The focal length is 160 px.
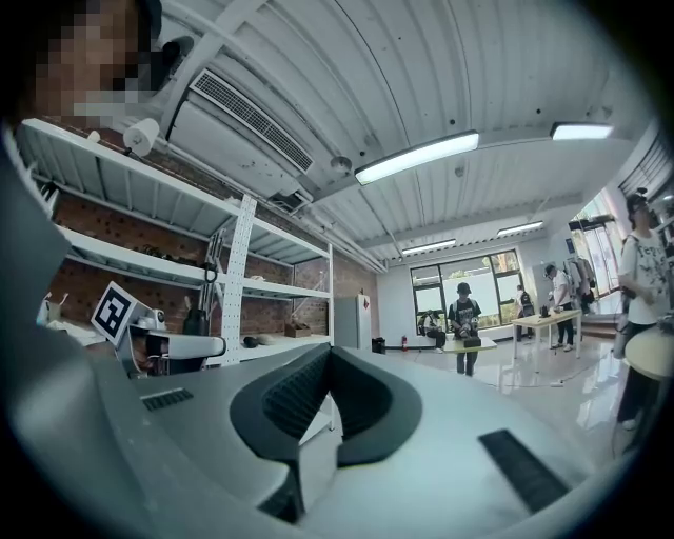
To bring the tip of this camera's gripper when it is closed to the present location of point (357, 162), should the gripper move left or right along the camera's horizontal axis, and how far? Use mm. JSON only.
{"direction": "right", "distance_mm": 287}

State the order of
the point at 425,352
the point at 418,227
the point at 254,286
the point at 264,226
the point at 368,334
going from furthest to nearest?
the point at 425,352 > the point at 418,227 > the point at 368,334 > the point at 264,226 > the point at 254,286

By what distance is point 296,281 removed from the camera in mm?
2100

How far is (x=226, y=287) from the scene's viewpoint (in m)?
0.738

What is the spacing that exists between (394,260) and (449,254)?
168.1cm

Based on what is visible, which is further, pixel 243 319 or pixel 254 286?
pixel 243 319

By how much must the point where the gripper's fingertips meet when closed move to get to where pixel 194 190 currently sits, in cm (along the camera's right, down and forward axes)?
(-74.1, -48.8, 53.7)

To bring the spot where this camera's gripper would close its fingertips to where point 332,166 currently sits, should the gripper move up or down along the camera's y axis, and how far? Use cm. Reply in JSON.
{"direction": "up", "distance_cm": 94.5}

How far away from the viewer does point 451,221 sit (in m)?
2.658

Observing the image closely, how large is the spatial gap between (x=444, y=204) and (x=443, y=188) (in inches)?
17.08

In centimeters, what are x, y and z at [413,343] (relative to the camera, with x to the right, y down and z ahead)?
(235.9, 215.7, 418.4)

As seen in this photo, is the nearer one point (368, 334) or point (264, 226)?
point (264, 226)

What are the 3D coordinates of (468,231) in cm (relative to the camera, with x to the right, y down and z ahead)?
(322.2, -94.7, 309.7)

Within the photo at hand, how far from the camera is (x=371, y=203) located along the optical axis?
7.797 ft

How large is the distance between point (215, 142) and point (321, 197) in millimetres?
1317

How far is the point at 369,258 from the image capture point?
3.754 metres

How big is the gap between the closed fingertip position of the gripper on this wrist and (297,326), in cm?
142.1

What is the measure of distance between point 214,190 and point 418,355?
4958mm

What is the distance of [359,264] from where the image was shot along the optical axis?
4131 millimetres

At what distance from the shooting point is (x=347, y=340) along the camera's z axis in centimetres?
218.8

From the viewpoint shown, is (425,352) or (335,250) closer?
(335,250)

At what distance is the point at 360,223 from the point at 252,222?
7.636 feet

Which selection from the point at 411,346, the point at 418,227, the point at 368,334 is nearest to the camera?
the point at 368,334

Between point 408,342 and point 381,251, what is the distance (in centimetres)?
283.5

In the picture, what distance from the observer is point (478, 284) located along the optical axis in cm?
368.5

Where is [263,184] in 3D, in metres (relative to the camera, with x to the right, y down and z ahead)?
(-0.722, -0.896, 1.472)

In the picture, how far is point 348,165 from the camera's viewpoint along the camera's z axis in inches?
48.61
